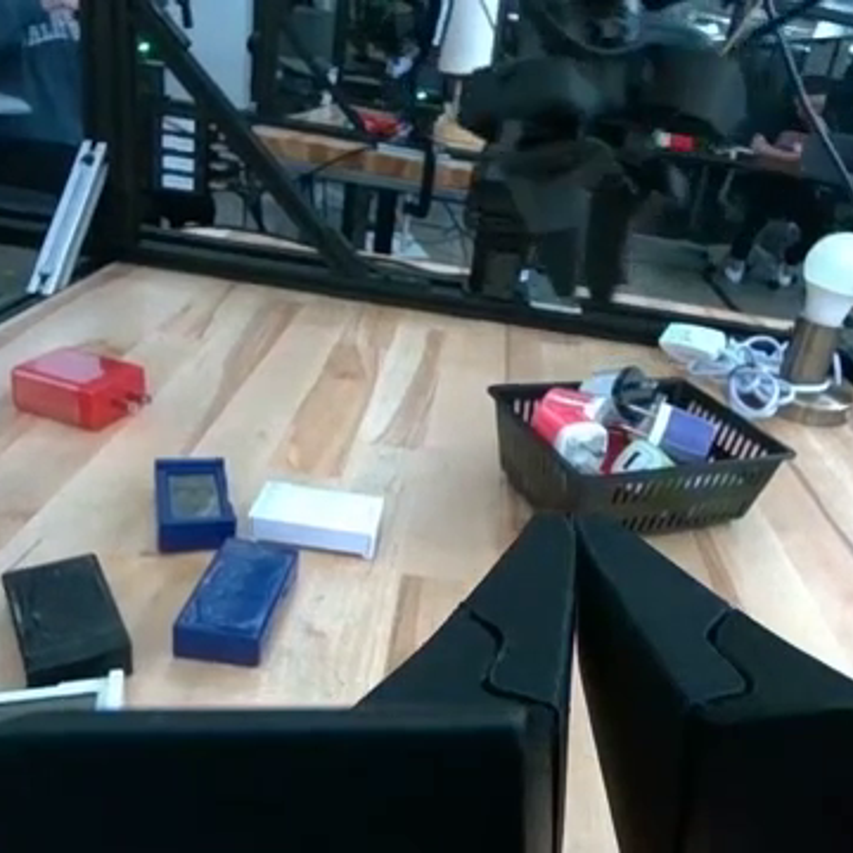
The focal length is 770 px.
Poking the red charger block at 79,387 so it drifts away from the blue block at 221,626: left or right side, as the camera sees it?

right

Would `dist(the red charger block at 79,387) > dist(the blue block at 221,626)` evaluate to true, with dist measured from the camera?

yes

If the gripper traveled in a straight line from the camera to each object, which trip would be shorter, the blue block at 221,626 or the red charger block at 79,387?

the blue block

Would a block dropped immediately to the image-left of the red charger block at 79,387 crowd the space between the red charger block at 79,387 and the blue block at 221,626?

no

